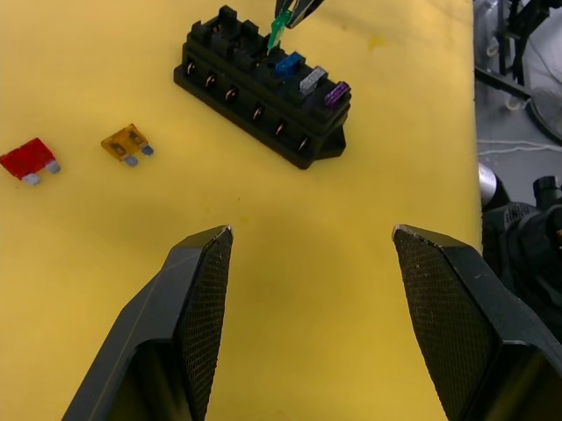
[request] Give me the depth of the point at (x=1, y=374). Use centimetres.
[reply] 12.2
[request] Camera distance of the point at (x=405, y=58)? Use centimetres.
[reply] 27.2
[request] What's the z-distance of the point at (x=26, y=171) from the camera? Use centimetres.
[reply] 15.3
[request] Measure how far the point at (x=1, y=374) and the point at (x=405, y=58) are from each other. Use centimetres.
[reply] 30.6
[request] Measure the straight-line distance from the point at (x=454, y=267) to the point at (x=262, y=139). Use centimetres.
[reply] 14.4
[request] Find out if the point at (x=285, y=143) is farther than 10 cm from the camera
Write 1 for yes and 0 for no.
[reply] 1
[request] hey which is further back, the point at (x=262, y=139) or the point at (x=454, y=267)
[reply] point at (x=262, y=139)
